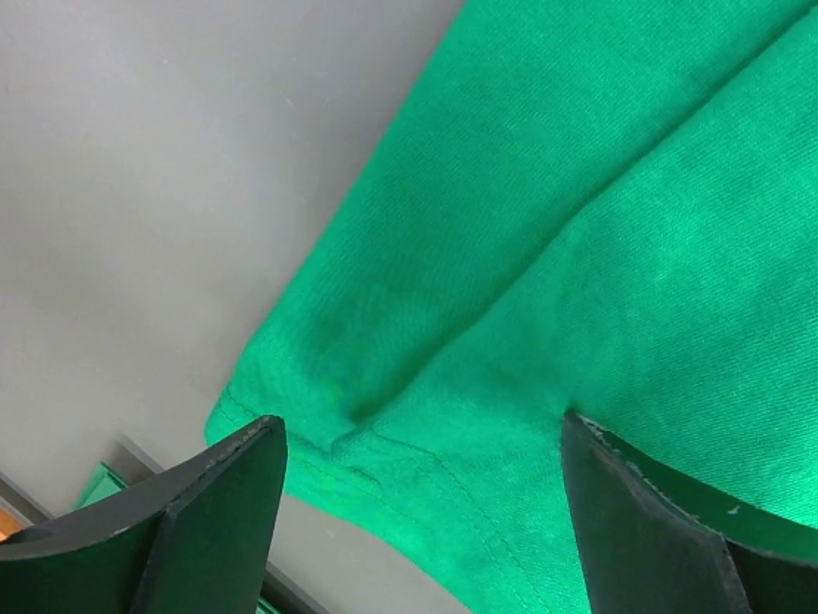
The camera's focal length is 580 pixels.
The lateral offset of the green cloth at (612, 214) from the gripper fingertips is 38 mm to the right.
The fingertips would draw level with the green cloth at (612, 214) after a forward move of 15 mm.
